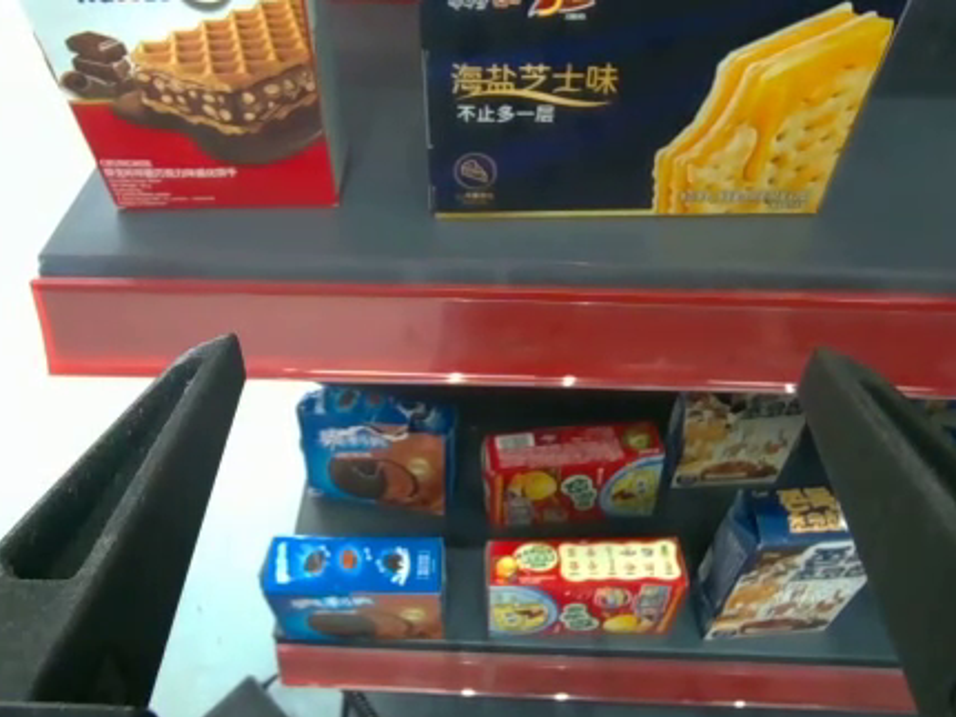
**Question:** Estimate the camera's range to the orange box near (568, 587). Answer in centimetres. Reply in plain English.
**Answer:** From where the picture was taken, the orange box near (568, 587) is about 55.1 centimetres away.

